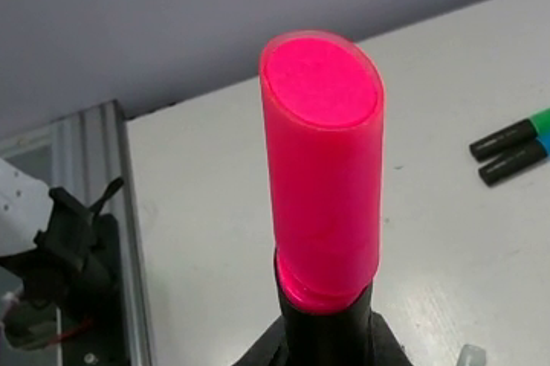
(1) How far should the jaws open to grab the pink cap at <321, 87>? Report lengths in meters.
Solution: 0.015
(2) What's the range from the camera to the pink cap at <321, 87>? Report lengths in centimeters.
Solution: 7.6
